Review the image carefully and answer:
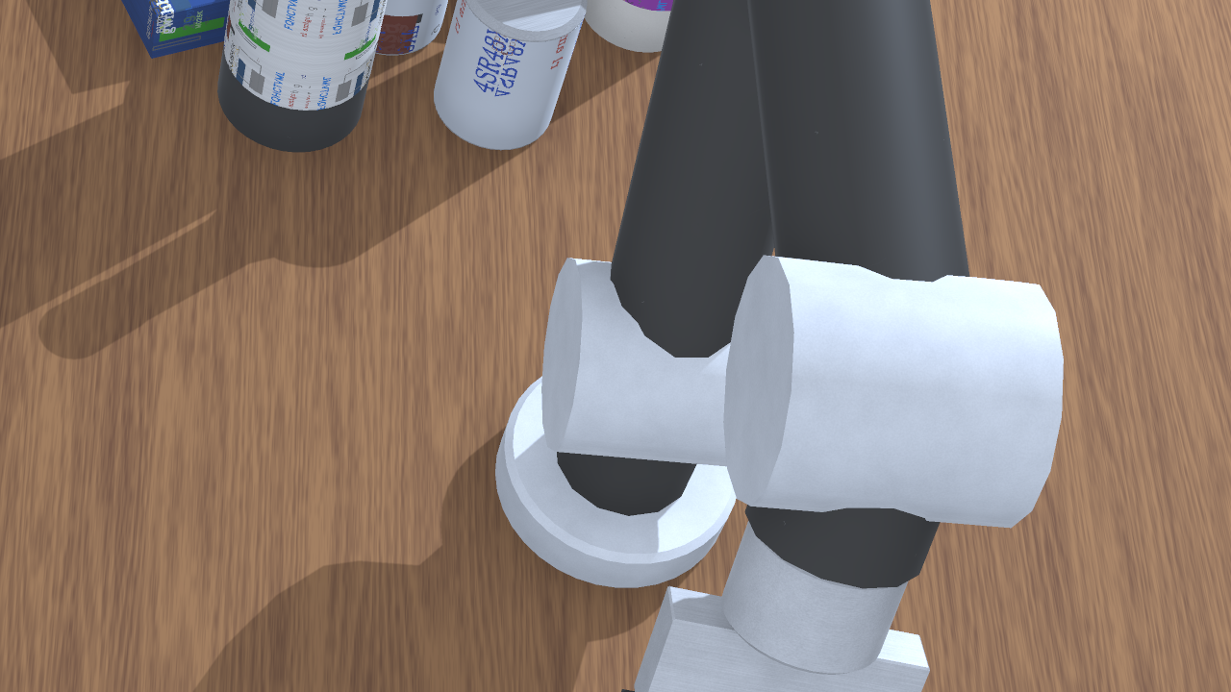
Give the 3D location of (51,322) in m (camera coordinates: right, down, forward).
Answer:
(-0.312, -0.013, 1.397)

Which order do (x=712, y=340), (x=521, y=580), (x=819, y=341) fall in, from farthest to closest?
(x=521, y=580), (x=712, y=340), (x=819, y=341)

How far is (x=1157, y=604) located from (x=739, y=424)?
1.691 feet

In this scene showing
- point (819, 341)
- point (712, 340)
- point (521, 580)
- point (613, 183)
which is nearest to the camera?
point (819, 341)

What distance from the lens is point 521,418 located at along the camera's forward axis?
1.389 meters

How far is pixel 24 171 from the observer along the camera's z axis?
1449 millimetres

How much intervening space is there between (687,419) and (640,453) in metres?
0.037

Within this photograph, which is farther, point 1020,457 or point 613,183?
point 613,183

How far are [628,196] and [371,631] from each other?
273 mm

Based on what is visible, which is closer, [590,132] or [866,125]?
[866,125]

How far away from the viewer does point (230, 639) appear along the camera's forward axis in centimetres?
131.3

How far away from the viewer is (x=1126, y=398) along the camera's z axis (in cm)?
153.9

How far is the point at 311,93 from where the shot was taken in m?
1.457

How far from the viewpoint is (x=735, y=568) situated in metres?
1.058

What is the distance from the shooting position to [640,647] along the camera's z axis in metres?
1.366

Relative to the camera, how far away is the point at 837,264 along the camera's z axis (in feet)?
3.283

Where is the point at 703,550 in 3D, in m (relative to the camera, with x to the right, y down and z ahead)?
(0.048, 0.112, 1.386)

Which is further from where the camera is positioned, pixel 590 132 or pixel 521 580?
pixel 590 132

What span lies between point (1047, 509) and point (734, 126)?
0.401m

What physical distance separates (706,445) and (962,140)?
0.423 meters

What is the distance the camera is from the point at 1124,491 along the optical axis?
4.919ft

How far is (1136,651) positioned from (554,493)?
35.0cm

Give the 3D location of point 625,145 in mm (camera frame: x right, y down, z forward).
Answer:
(6, -124, 1562)
